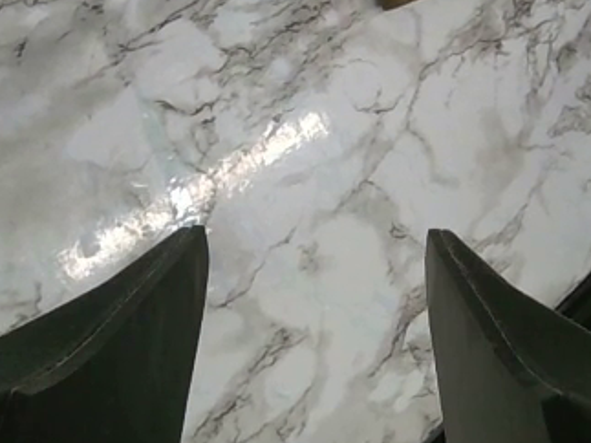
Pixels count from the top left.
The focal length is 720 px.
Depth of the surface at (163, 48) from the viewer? around 12.2 inches
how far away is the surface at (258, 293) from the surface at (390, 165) around 4.1 inches
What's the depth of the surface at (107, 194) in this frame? around 12.0 inches
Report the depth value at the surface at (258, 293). around 13.9 inches
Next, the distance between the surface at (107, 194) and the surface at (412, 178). around 6.9 inches
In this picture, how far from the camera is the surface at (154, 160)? around 12.4 inches
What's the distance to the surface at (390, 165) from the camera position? around 15.5 inches
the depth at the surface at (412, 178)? around 15.9 inches
